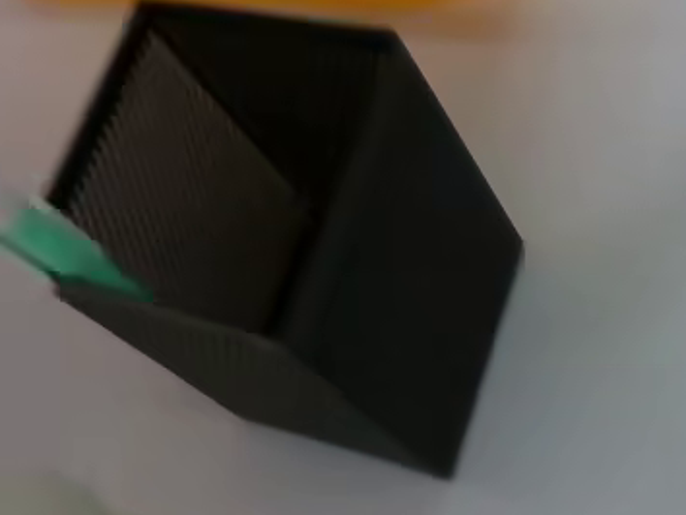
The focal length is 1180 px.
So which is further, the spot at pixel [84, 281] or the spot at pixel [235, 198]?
spot at pixel [235, 198]
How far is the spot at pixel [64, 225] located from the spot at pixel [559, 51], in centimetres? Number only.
17
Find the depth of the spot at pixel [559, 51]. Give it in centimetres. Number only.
36
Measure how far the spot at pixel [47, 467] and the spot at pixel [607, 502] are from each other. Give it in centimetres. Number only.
17
